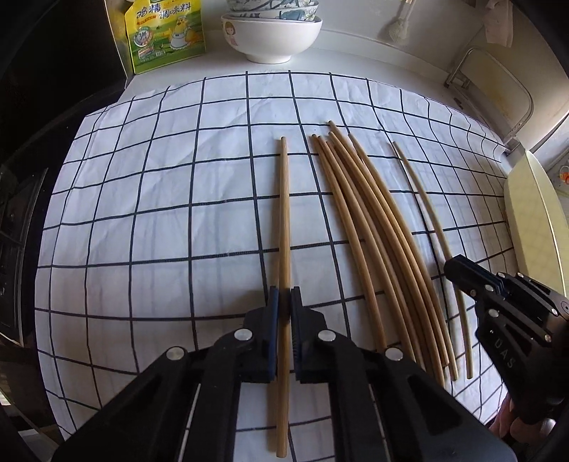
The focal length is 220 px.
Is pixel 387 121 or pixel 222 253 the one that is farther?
pixel 387 121

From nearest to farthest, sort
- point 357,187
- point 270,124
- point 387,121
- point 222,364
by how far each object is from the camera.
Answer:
point 222,364 < point 357,187 < point 270,124 < point 387,121

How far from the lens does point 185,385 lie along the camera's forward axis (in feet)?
0.184

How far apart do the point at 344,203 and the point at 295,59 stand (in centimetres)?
26.5

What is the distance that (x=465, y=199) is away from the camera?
0.602ft

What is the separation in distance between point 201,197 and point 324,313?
11.7 cm

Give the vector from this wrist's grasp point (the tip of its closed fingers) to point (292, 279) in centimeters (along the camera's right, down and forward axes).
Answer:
(0.5, -0.9, 0.4)

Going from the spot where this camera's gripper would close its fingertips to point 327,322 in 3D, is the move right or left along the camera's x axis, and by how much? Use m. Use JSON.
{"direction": "right", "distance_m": 0.028}

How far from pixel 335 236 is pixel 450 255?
0.110 m

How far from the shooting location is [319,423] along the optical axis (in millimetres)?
102

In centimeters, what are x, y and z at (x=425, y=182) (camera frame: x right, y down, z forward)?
(14.2, -5.7, 18.0)

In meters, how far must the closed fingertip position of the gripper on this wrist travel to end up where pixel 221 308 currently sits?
0.039

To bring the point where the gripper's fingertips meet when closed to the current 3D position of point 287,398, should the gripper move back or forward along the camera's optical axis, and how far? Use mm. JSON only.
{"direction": "back", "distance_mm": 24}

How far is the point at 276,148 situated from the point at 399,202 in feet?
0.373

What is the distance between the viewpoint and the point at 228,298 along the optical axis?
127 millimetres

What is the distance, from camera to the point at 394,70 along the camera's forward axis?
11.37 inches

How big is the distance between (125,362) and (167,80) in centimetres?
33.0

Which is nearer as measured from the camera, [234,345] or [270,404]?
[234,345]

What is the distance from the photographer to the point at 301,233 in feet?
0.480

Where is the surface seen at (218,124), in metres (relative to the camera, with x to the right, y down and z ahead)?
(-0.060, -0.104, 0.174)

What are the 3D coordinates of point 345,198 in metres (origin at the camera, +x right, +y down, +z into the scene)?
(0.046, -0.030, 0.158)

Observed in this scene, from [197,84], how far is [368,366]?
27.5cm

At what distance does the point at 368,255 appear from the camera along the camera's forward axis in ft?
0.473

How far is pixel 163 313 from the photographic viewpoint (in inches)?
4.67

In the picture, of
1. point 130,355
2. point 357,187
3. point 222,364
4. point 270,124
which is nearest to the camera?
point 222,364

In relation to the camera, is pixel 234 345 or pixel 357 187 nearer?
pixel 234 345

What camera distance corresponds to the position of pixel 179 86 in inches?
7.16
